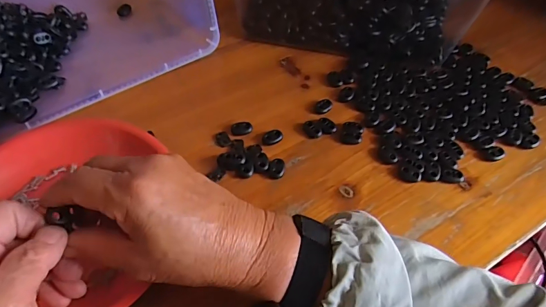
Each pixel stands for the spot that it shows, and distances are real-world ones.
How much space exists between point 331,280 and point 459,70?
338mm

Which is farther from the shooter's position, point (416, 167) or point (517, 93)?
point (517, 93)

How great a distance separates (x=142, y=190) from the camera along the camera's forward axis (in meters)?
0.212

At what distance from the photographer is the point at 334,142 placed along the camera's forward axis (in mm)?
398

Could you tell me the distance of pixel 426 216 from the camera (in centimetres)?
35.7

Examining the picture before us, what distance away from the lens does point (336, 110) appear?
41.9cm

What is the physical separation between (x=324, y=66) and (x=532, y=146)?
0.236 meters

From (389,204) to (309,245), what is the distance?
0.462ft

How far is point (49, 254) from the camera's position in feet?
0.727

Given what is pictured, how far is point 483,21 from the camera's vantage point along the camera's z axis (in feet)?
1.698

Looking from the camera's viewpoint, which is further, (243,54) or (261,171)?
(243,54)

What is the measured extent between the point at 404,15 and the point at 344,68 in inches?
4.24

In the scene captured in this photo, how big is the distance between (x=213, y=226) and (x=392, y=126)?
0.821 ft

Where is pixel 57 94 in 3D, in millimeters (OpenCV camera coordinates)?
(-232, -63, 415)

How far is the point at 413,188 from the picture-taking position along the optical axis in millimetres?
369

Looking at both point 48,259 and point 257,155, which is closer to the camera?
point 48,259

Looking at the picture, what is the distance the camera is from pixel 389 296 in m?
0.237

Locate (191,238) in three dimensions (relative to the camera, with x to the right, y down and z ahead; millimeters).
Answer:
(-47, 49, 221)

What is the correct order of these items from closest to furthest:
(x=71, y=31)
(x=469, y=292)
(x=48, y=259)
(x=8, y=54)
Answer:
(x=48, y=259)
(x=469, y=292)
(x=8, y=54)
(x=71, y=31)

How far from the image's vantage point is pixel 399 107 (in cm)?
42.0

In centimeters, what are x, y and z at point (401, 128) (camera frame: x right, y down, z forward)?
(13.5, -2.7, 40.7)

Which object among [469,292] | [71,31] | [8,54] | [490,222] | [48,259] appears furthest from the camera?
[71,31]

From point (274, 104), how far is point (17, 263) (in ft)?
0.934
